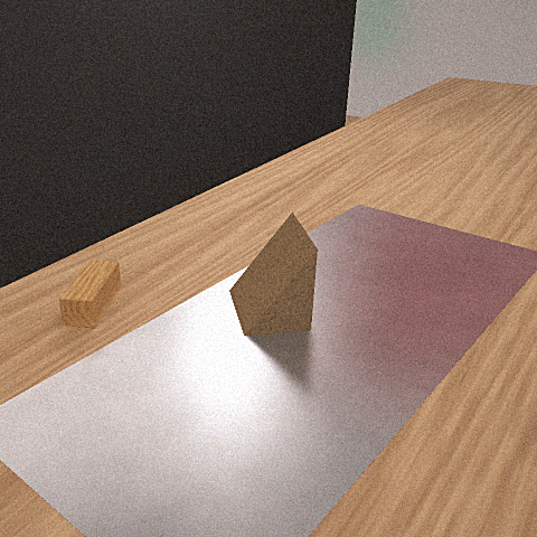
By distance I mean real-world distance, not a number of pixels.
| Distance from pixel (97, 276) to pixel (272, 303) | 0.161m |
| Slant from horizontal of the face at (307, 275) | 90° |
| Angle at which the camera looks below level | 27° |
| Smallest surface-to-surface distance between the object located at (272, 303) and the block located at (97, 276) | 0.104m |
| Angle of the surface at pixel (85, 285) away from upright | 90° |
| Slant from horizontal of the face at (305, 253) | 53° |
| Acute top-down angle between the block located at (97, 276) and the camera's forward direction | 3° |
